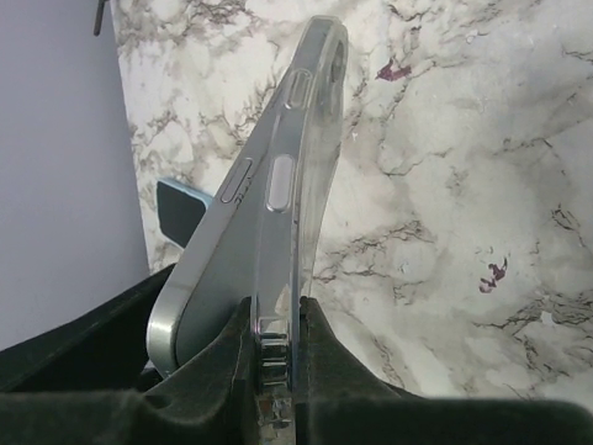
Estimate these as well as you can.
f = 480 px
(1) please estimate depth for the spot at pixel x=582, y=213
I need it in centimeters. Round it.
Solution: Looks like 21 centimeters.
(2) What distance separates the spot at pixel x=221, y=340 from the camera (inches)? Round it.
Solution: Maybe 4 inches.
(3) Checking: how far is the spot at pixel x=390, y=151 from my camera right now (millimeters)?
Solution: It's 303 millimeters away.
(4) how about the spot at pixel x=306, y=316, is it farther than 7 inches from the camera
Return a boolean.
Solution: false
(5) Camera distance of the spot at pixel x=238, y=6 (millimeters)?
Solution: Roughly 422 millimeters from the viewpoint.
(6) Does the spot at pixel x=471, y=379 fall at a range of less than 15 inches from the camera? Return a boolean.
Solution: true
